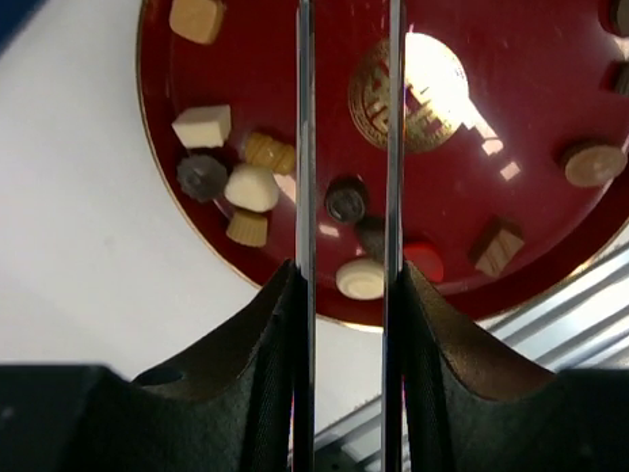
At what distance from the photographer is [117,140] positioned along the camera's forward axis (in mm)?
342

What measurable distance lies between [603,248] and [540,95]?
0.333ft

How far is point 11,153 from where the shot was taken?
353mm

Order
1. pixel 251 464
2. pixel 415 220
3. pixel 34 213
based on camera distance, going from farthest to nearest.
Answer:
pixel 34 213 > pixel 415 220 > pixel 251 464

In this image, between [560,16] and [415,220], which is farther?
[415,220]

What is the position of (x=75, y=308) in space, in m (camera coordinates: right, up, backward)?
(-0.173, -0.052, -0.403)

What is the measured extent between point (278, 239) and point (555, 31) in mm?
209

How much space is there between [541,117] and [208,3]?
0.657 ft

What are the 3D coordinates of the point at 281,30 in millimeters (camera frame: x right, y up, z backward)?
(-19, 116, -298)

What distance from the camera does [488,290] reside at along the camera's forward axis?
34.9 cm

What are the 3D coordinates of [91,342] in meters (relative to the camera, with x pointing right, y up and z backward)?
(-0.166, -0.079, -0.416)

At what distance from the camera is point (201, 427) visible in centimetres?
4.6

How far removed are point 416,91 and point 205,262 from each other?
18.3 cm

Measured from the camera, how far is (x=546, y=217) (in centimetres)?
33.0

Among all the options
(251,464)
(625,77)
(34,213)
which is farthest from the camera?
(34,213)

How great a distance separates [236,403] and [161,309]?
37.0cm

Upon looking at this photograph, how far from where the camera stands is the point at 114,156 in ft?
1.137

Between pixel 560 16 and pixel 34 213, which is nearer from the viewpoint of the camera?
pixel 560 16

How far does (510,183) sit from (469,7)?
109mm

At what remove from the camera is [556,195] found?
1.058 ft

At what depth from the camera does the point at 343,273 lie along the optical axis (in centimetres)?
35.5

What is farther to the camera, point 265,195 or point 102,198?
point 102,198

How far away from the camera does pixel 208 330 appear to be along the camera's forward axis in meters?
0.400
